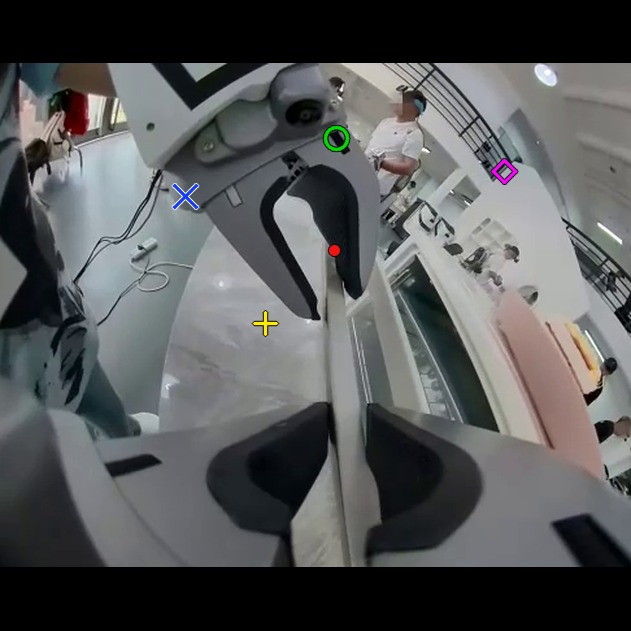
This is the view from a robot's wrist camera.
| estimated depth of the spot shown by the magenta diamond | 2540 millimeters |
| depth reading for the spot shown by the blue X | 86 millimeters |
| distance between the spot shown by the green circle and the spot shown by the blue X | 92 millimeters |
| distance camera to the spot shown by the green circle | 93 millimeters |
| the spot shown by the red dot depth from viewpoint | 147 millimeters |
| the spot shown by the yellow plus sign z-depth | 360 millimeters |
